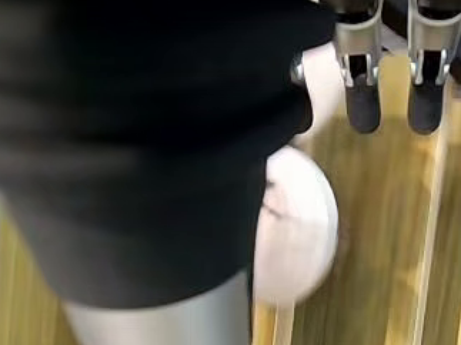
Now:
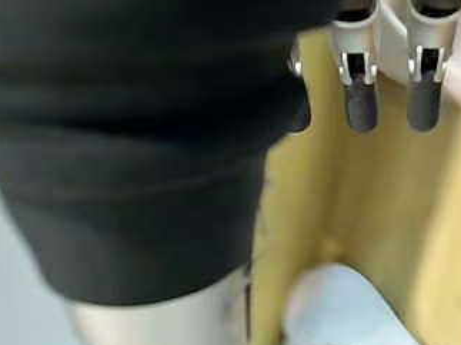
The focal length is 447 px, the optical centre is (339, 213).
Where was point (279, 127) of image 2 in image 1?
on the gripper
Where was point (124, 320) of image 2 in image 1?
on the gripper
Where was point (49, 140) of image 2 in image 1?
on the gripper
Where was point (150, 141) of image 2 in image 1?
on the gripper
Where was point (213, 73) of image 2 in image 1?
on the gripper
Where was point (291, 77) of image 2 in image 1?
on the gripper
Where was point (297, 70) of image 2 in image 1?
on the gripper
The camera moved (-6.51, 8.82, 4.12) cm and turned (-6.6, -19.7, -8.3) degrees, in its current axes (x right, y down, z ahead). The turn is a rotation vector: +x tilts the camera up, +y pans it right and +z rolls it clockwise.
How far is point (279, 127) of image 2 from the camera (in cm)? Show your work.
Match in image 1: it moves with the camera, so can't triangulate
Depth by eye ≈ 5.9 cm
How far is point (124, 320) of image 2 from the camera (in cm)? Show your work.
Match in image 1: it moves with the camera, so can't triangulate
Depth by eye ≈ 5.5 cm
